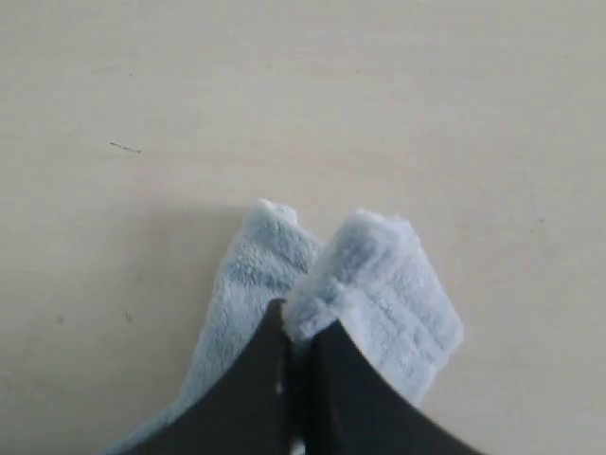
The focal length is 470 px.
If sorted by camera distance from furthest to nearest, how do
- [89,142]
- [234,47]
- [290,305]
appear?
[234,47] → [89,142] → [290,305]

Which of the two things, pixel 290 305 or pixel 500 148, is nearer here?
pixel 290 305

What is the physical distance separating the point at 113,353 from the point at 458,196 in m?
0.24

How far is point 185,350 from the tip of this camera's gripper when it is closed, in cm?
17.6

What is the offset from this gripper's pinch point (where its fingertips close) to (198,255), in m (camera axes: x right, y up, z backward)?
(-0.066, 0.001, -0.179)

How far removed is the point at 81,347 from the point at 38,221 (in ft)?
0.29

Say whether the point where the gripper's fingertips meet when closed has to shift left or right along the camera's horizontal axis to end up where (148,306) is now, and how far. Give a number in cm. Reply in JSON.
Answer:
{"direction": "left", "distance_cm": 9.2}

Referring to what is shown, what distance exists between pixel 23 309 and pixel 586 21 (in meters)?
0.49

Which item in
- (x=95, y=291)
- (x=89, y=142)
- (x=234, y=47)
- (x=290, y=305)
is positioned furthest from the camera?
(x=234, y=47)

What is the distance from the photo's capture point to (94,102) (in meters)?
0.34

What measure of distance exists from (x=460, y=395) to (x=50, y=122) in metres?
0.33

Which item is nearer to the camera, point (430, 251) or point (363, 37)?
point (430, 251)

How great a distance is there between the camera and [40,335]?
10.79 inches

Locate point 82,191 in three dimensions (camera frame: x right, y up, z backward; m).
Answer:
(-0.146, 0.011, -0.313)

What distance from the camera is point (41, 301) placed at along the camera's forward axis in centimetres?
28.2

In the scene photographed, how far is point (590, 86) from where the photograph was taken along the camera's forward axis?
382mm

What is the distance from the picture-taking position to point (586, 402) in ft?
0.92

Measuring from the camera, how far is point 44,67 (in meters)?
0.35

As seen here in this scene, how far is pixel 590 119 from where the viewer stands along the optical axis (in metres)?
0.37

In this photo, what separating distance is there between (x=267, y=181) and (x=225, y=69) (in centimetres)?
10.3

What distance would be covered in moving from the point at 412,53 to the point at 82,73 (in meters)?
0.26

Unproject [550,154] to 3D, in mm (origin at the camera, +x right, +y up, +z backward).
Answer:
(186, 39, -351)

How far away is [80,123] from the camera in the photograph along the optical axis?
13.18 inches

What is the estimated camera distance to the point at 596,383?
0.28 meters

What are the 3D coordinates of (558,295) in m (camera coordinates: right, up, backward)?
(0.167, -0.057, -0.306)

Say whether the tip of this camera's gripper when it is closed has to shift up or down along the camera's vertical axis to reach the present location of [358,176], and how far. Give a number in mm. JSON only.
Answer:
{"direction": "up", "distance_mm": 54}
